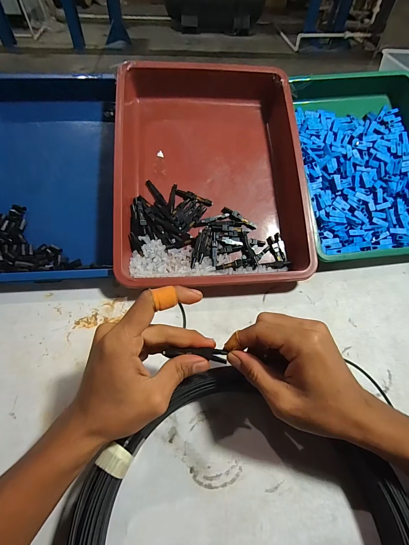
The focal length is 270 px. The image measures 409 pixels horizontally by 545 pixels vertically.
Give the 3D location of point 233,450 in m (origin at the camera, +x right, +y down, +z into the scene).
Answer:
(0.028, 0.176, 0.268)

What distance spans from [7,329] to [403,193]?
59.9 cm

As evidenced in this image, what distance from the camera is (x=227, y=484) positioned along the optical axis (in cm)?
25.2

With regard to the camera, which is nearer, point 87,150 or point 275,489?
point 275,489

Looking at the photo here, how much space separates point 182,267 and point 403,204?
0.36 meters

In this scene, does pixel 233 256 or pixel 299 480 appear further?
pixel 233 256

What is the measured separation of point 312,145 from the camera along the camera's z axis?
1.462ft

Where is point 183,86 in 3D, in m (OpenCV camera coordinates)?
(-0.071, -0.637, 0.932)

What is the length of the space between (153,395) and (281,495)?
0.16 meters

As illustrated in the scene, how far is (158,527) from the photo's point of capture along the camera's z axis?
231 mm

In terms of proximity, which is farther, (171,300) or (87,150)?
(87,150)

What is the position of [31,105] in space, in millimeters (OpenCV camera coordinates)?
(-304, -294, 478)

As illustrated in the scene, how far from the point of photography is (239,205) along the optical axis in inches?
16.75

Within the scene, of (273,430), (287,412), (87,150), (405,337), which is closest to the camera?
(287,412)

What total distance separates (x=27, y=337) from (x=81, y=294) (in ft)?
0.26

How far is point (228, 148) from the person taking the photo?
445mm

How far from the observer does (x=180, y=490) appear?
0.25 metres

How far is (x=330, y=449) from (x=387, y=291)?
236 mm

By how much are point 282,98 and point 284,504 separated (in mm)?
516

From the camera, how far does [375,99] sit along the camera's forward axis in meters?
0.49

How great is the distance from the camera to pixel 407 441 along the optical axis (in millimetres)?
204

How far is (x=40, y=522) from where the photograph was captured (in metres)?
0.20

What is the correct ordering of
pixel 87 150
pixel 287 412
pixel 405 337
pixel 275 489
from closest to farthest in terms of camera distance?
pixel 287 412 → pixel 275 489 → pixel 405 337 → pixel 87 150
